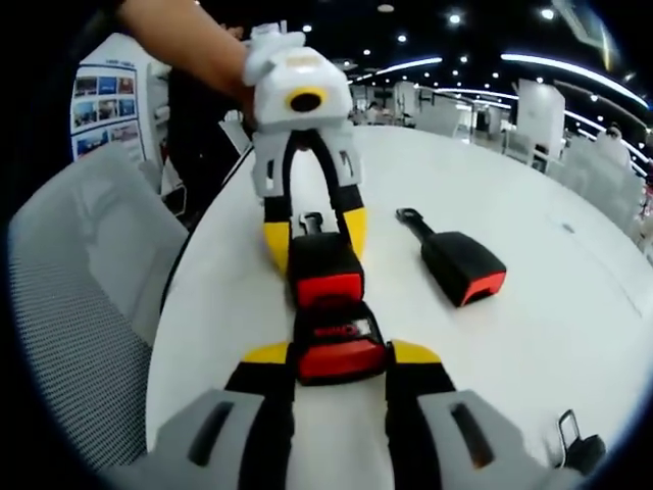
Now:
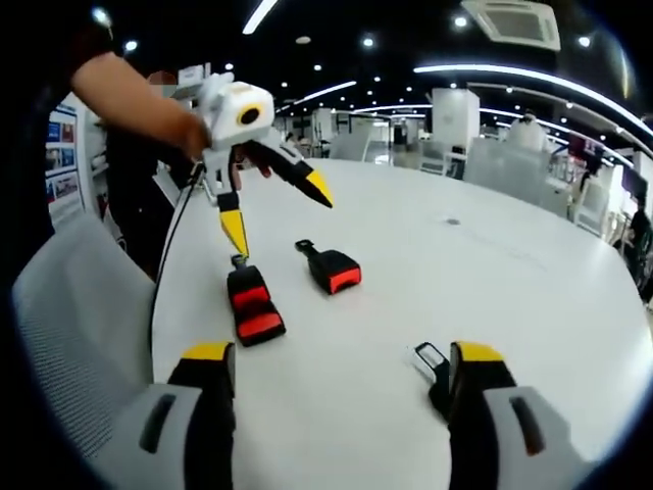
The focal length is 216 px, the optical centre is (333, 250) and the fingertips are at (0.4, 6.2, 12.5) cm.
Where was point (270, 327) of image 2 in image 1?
[354, 369]
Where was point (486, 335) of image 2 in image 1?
out of view
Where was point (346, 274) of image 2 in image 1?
[487, 279]
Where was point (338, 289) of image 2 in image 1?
[471, 299]
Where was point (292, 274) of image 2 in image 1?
[393, 256]
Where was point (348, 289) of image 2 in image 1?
[482, 300]
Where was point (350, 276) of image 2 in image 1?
[491, 283]
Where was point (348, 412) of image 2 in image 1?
out of view
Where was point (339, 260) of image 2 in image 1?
[476, 255]
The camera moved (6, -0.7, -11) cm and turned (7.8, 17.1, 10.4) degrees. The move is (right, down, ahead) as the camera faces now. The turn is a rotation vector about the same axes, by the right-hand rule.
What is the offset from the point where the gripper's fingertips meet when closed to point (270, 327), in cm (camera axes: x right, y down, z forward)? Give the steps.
In image 1: (354, 369)
Lens distortion: large, but it mostly cancels out here
Without the rotation = (354, 369) rotated by (-7.8, -17.1, -10.4) degrees = (314, 410)
Parallax in y = 410 − 327 = 83 px
Pixels from centre = 410 − 250 = 160 px
Depth = (focal length × move down − pixels from centre × move ahead) ÷ parallax = (216 × (-0.7) − 160 × (-11)) ÷ 83 = (-151.2 − (-1760)) ÷ 83 = 1608.8 ÷ 83 = 19.4 cm
Right of the camera ≈ -6.1 cm
Down from the camera ≈ 7.5 cm
From the fingertips = (right, down, depth) − fingertips = (-6.1, 7.5, 19.4) − (0.4, 6.2, 12.5) = (-6.5, 1.3, 6.9) cm
Between the fingers? no
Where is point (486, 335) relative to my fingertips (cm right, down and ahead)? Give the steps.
In image 1: out of view, so can't triangulate
Depth ≈ 18.8 cm
Right of the camera ≈ 17.5 cm
Down from the camera ≈ 9.8 cm
From the fingertips = (right, down, depth) − fingertips = (17.5, 9.8, 18.8) − (0.4, 6.2, 12.5) = (17.1, 3.6, 6.3) cm
Between the fingers? no
